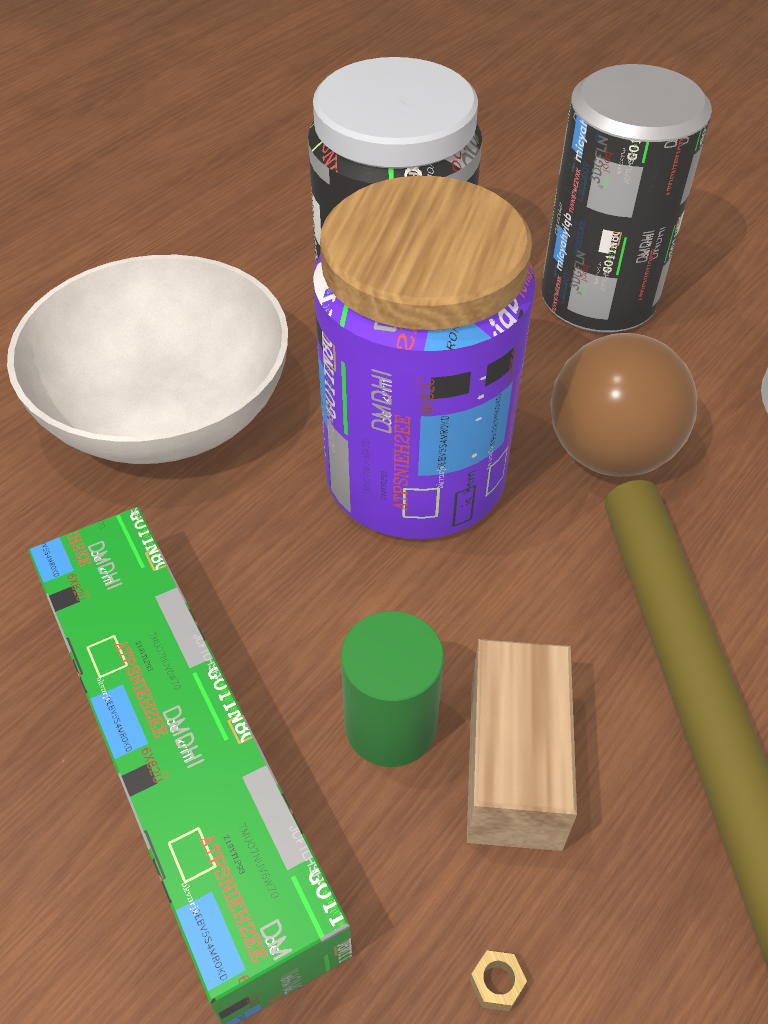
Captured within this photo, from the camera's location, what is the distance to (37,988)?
0.334 metres

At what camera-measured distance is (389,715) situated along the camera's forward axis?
0.350m

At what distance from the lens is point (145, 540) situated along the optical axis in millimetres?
404

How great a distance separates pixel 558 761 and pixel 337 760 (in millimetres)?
89

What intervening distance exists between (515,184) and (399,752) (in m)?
0.405

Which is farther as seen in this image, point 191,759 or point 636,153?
point 636,153

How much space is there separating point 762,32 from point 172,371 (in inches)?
22.02

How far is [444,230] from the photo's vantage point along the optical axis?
370 millimetres

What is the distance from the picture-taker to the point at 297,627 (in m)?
0.424

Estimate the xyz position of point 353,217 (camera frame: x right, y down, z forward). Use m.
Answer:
(-0.012, -0.112, 0.375)

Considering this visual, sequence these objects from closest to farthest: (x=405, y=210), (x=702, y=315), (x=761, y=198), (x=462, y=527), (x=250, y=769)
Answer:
(x=250, y=769)
(x=405, y=210)
(x=462, y=527)
(x=702, y=315)
(x=761, y=198)

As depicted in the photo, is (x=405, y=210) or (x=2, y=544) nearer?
(x=405, y=210)

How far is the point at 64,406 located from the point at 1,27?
1.470 ft

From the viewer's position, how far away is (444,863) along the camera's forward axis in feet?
1.183

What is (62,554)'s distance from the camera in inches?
15.74

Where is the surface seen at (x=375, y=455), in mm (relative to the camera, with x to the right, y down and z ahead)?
(-4, -23, 409)

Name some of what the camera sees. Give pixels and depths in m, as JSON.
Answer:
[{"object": "can", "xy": [622, 194], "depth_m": 0.472}, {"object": "jar", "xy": [421, 351], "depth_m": 0.358}]

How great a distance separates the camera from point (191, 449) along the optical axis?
0.446m
